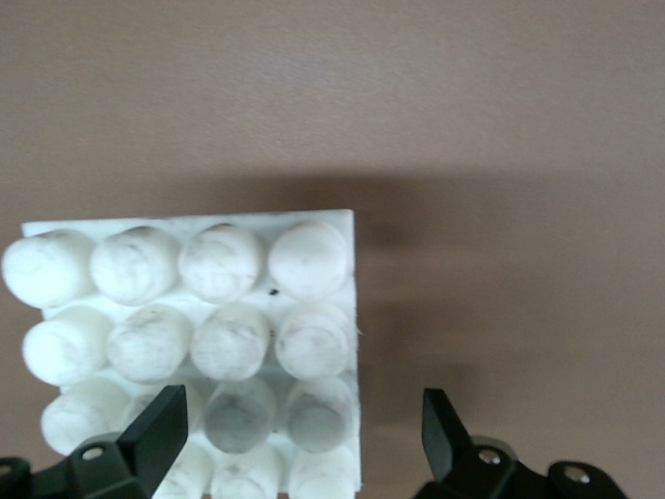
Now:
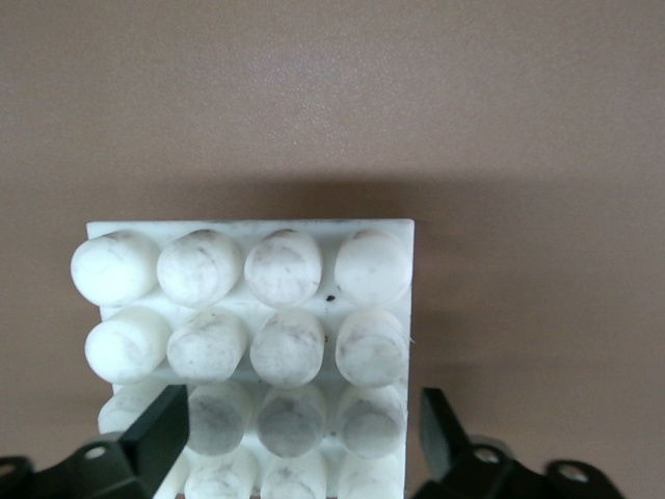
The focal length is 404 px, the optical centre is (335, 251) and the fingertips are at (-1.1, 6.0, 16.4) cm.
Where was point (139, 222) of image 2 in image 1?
[77, 221]
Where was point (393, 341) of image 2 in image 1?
[331, 333]
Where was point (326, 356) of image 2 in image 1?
[270, 350]
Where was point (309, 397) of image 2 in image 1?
[255, 392]
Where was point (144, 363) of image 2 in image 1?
[84, 363]
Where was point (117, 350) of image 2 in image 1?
[55, 351]
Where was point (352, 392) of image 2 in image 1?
[298, 386]
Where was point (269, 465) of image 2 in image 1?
[220, 462]
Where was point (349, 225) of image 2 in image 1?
[287, 217]
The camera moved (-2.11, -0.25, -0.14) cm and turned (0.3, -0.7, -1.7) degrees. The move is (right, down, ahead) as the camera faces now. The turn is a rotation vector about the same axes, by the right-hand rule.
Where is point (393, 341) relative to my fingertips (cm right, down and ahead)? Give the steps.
Same point in image 1: (331, 333)
Lens distortion: small
Corrected for the turn = (331, 333) rotated by (-0.3, 0.7, 1.7) degrees = (333, 335)
Shift in x = 333 - 393 = -60 px
Pixels from centre = 333 - 335 = -2 px
Depth = (focal length · move right - pixels from centre · move ahead) / shift = (404 · (-2.11) - (-2) · (-0.14)) / (-60) = (-852.44 - 0.28) / (-60) = -852.72 / (-60) = 14.2 cm
Right of the camera = (x - centre x) · depth / focal length = (393 - 335) · 14.2 / 404 = 2.0 cm
Down from the camera = (y - centre y) · depth / focal length = (341 - 251) · 14.2 / 404 = 3.2 cm
From the fingertips = (right, down, depth) - fingertips = (2.0, 3.2, 14.2) - (-1.1, 6.0, 16.4) = (3.1, -2.8, -2.2) cm
Would closing now pinch that exact spot? no
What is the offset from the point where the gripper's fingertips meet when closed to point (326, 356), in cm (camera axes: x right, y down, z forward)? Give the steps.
Same point in image 1: (270, 350)
Lens distortion: small
Corrected for the turn = (270, 350) rotated by (-0.3, 0.7, 1.7) degrees = (272, 350)
Shift in x = 272 - 326 = -54 px
Pixels from centre = 272 - 335 = -63 px
Depth = (focal length · move right - pixels from centre · move ahead) / shift = (404 · (-2.11) - (-63) · (-0.14)) / (-54) = (-852.44 - 8.82) / (-54) = -861.26 / (-54) = 15.9 cm
Right of the camera = (x - centre x) · depth / focal length = (326 - 335) · 15.9 / 404 = -0.4 cm
Down from the camera = (y - centre y) · depth / focal length = (356 - 251) · 15.9 / 404 = 4.1 cm
From the fingertips = (right, down, depth) - fingertips = (-0.4, 4.1, 15.9) - (-1.1, 6.0, 16.4) = (0.7, -1.9, -0.5) cm
Would closing now pinch that exact spot? no
